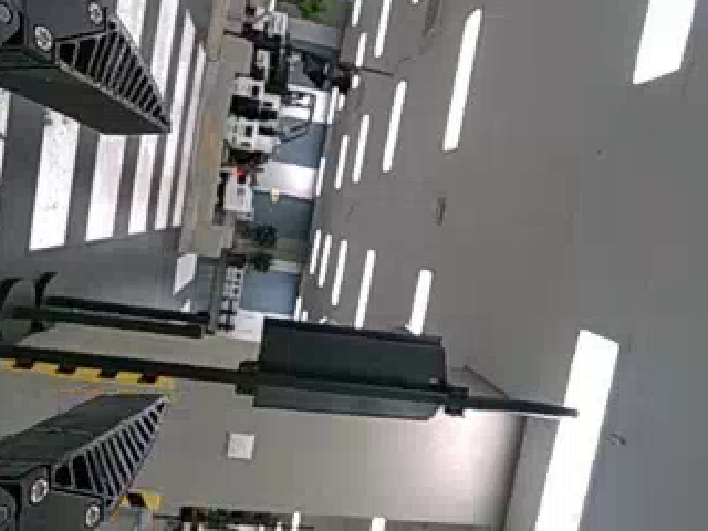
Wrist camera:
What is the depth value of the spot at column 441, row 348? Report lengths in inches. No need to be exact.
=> 72
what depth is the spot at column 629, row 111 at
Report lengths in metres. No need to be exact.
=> 2.23
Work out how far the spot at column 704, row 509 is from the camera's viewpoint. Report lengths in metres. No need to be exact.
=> 1.60
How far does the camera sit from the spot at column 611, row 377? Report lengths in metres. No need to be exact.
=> 2.08
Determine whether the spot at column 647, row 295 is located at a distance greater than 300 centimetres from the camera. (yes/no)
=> no
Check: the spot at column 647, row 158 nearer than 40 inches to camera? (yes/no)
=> no
